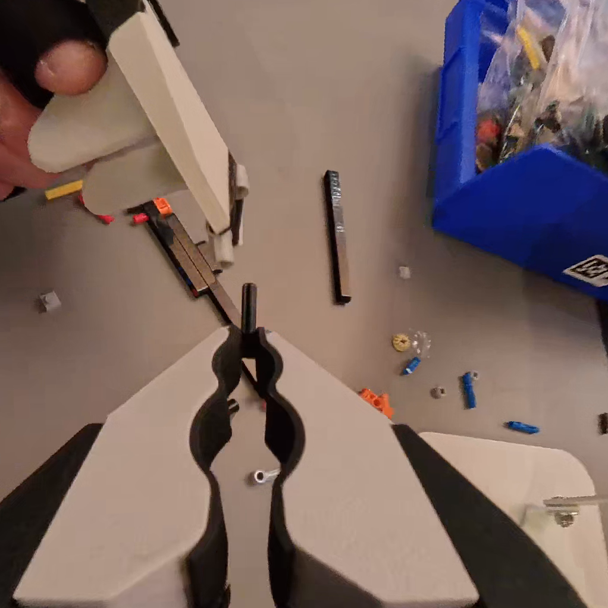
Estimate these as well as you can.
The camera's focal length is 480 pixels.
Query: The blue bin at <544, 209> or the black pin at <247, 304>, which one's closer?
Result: Pretty sure it's the black pin.
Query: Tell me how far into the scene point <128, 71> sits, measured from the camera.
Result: 149 millimetres or so.
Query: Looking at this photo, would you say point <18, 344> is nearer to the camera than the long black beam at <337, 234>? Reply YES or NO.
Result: YES
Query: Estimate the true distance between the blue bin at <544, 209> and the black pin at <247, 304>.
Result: 275 millimetres or so.
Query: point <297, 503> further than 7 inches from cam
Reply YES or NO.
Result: NO
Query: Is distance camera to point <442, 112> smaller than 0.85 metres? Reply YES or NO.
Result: YES
